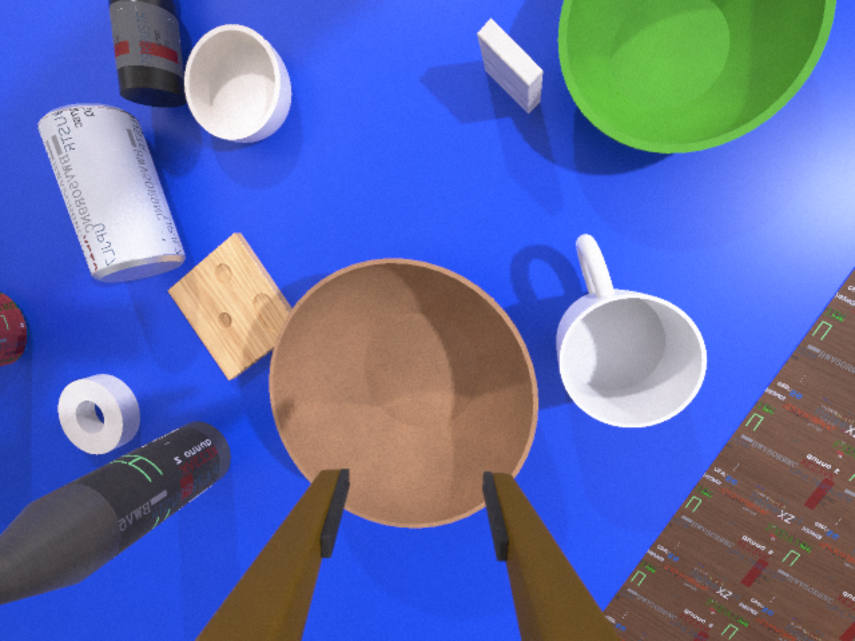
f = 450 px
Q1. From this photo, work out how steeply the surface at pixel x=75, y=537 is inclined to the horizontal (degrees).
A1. 66

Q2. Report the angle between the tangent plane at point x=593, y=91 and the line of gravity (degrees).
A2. 43

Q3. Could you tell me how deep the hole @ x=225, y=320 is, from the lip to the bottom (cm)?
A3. 0.8

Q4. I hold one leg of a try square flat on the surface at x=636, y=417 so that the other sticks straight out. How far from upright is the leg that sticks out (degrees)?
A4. 88

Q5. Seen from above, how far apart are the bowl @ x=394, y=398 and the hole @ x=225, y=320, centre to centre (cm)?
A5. 17.2

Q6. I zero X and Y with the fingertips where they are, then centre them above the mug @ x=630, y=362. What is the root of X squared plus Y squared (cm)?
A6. 8.9

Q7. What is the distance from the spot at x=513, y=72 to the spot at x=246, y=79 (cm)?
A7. 21.1

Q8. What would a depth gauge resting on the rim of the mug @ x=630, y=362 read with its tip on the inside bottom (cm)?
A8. 6.1

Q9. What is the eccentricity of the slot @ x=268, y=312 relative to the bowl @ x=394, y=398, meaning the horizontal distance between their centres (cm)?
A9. 13.4

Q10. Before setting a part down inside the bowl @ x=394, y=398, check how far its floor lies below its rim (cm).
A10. 6.8

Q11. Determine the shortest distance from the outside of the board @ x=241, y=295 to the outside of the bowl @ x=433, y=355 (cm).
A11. 4.1

